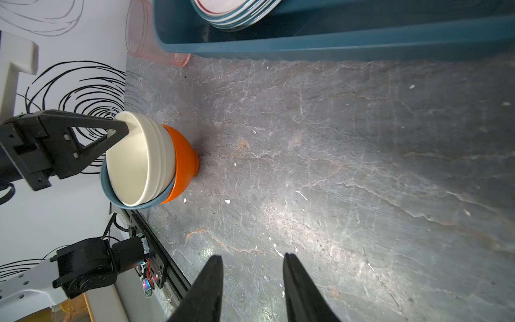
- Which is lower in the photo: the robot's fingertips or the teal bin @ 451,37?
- In the photo, the robot's fingertips appear lower than the teal bin @ 451,37.
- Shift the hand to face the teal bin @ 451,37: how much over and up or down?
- Needs 3.2 inches right and 3.8 inches up to point at the teal bin @ 451,37.
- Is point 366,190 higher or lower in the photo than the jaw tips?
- Point 366,190 is higher in the photo.
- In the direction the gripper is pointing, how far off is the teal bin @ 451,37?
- The teal bin @ 451,37 is 0.9 inches ahead.
